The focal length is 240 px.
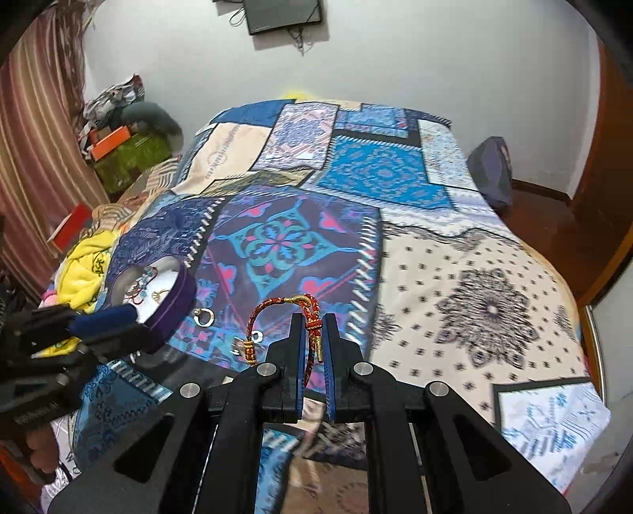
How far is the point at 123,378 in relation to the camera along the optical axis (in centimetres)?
16.6

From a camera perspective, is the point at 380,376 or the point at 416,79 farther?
the point at 416,79

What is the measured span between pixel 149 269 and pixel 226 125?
536 mm

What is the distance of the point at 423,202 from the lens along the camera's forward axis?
0.383 m

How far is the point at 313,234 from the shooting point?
0.849 feet

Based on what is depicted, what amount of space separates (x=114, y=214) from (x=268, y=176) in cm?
77.1

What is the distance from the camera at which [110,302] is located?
20.0 cm

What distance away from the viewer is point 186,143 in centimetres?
148.0

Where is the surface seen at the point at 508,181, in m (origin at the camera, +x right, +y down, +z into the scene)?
(1.101, -0.443, 0.954)

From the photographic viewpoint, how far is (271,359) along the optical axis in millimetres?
84

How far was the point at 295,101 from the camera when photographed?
0.652 meters

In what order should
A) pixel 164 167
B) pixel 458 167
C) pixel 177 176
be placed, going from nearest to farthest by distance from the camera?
pixel 458 167 → pixel 177 176 → pixel 164 167

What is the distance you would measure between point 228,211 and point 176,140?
1685mm

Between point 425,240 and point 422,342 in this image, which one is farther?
point 425,240

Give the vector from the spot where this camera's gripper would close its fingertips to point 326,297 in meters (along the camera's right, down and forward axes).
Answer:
(0.015, -0.004, 0.088)

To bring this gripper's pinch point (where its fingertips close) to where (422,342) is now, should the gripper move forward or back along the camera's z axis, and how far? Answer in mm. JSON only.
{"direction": "forward", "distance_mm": 41}

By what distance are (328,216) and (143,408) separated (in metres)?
0.281

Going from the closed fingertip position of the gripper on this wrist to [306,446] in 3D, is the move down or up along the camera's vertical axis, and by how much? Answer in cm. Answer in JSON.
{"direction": "down", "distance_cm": 9.6}

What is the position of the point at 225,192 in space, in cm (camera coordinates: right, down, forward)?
(-12.5, -10.4, 34.3)

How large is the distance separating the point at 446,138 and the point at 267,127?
1.613 feet

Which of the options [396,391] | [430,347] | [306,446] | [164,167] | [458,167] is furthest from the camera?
[164,167]

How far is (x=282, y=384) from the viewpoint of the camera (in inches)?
2.86

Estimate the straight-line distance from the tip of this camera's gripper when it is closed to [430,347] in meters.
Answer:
0.101

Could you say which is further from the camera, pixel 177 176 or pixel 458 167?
pixel 177 176

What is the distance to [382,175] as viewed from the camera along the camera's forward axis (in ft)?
1.519

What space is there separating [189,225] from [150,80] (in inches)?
68.24

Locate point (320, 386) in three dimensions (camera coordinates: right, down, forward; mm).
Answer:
(9, 98, 175)
